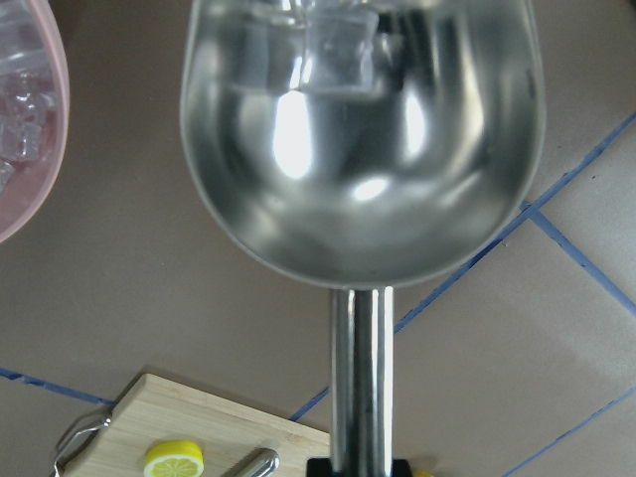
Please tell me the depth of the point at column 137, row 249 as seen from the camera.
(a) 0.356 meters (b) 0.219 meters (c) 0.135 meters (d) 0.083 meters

a

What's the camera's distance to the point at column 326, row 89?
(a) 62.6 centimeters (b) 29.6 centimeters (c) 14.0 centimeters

c

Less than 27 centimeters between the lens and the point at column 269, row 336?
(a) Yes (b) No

b

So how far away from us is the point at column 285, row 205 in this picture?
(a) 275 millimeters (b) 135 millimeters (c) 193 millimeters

b

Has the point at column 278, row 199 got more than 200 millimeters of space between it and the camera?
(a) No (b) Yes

a

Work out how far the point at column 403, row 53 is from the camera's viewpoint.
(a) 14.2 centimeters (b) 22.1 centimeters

a

